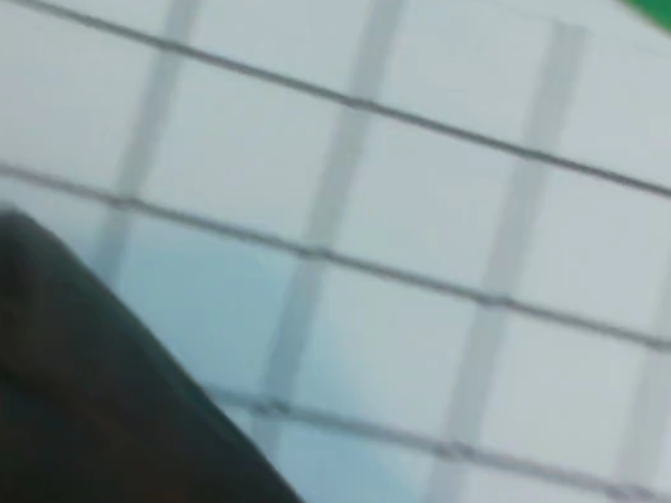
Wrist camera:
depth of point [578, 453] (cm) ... 26.4
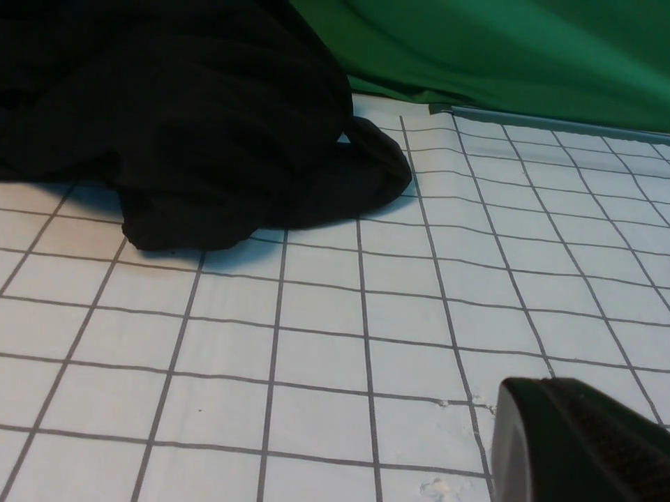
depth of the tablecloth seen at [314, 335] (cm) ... 32.9
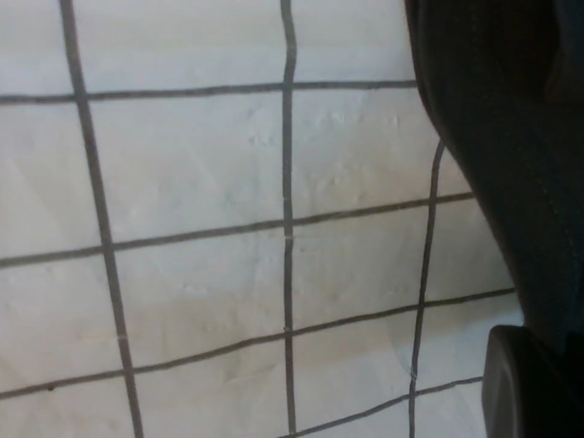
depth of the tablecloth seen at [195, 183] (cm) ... 14.8
